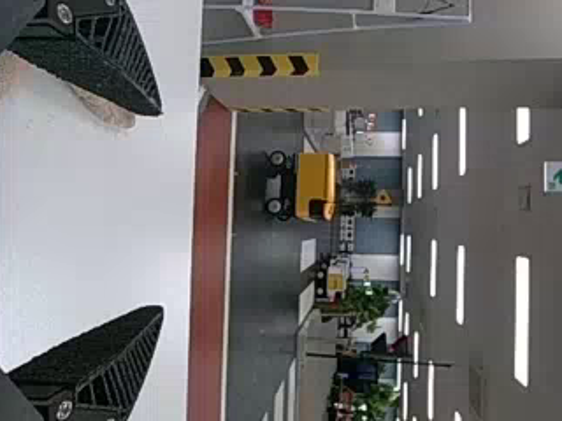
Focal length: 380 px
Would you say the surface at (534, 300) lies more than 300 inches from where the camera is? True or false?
false
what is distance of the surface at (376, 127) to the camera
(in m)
10.409 meters
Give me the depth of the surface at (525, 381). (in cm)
350.9 centimeters
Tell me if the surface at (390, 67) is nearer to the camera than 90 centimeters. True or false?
false
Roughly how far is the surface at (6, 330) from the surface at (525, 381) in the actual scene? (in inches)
173.6 inches
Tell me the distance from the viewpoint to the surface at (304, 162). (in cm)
421.6 centimeters
